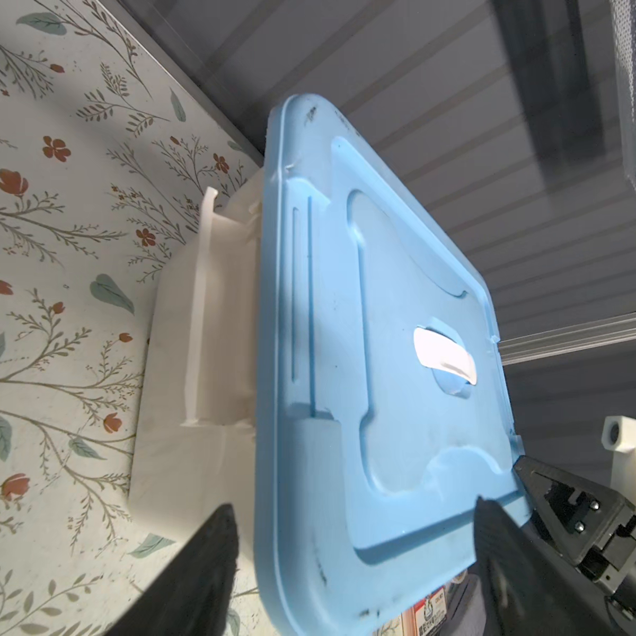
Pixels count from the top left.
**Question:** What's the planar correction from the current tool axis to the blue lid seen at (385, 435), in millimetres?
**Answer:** Right: 16mm / down: 42mm.

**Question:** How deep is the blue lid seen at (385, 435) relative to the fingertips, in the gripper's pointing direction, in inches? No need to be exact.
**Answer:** 3in.

